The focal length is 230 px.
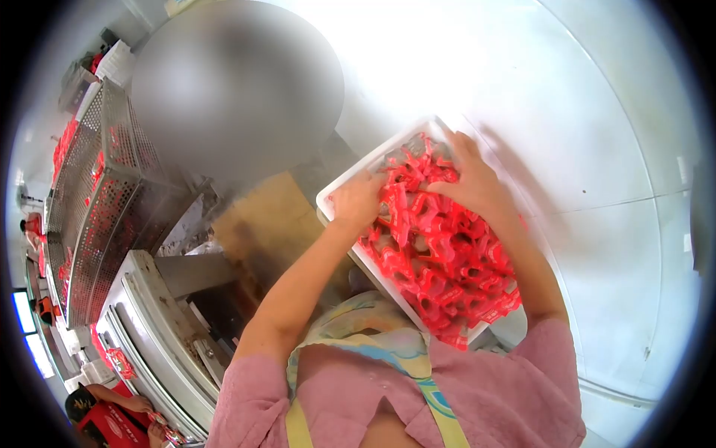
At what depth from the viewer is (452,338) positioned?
0.429 m

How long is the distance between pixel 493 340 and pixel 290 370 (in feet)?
5.115

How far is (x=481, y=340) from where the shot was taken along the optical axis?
118.1cm

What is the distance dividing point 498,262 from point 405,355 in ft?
0.942

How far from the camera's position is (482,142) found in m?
0.402

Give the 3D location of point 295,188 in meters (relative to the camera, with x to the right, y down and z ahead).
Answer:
(-0.323, -0.185, 1.154)

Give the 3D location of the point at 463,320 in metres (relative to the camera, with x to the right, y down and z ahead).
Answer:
(0.242, 0.225, 0.459)

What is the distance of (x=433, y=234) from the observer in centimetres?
42.6

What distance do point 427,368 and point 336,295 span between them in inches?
42.12

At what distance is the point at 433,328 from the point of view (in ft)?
1.396

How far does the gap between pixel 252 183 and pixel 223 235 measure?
0.374 m

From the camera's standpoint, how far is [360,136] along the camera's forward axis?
0.996 m

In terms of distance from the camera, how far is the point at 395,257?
42.6cm

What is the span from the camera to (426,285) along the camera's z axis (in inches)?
16.53

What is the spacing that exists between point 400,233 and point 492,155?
0.257m

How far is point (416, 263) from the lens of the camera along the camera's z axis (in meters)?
0.477

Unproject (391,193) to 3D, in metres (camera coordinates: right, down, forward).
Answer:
(0.061, -0.056, 0.413)

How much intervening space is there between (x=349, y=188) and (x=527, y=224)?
1.325ft
